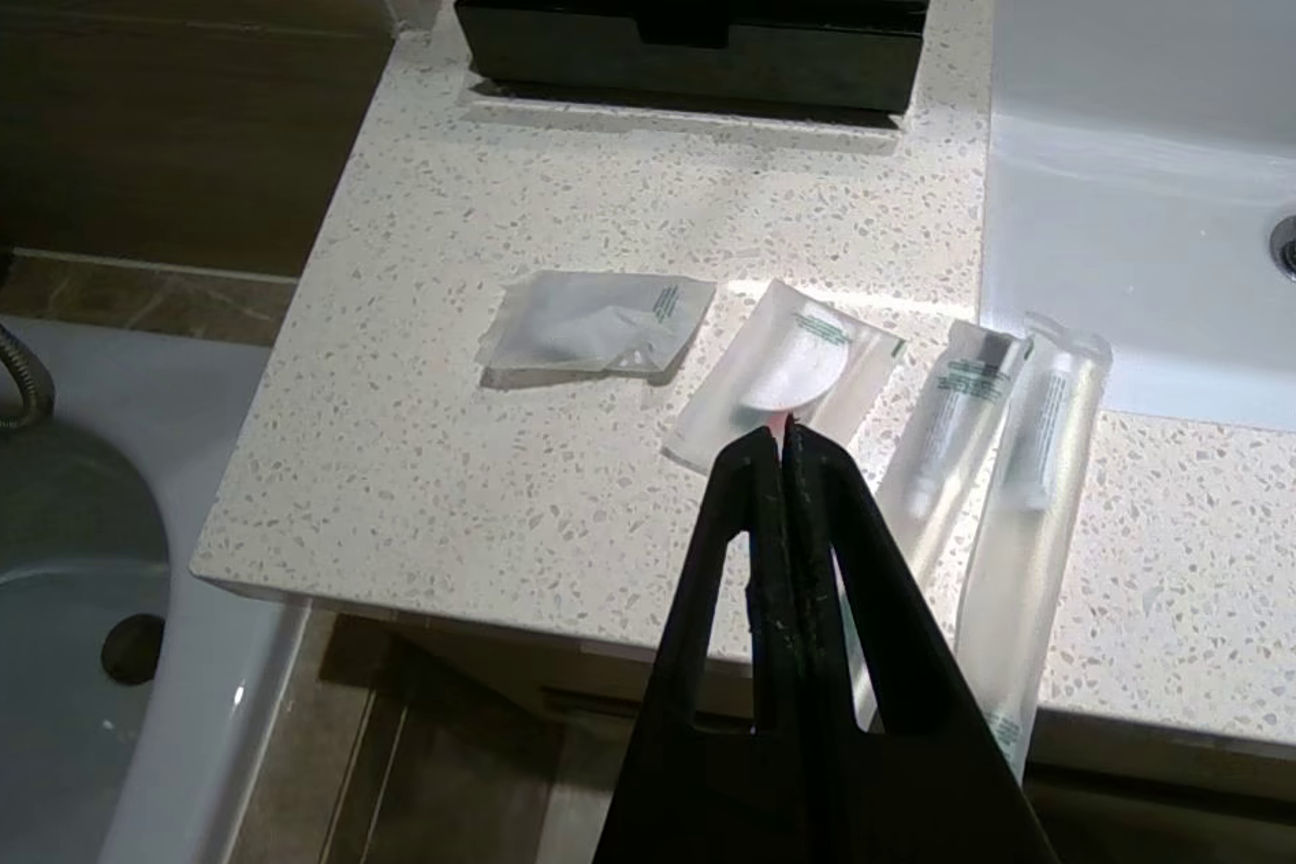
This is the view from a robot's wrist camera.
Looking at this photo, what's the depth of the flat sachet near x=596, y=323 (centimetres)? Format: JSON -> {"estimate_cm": 38.0}
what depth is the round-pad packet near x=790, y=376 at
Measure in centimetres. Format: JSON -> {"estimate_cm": 37.4}
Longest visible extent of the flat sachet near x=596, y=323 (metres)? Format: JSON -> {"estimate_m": 0.094}
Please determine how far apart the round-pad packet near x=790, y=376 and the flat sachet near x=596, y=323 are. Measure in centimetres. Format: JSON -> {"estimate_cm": 8.6}
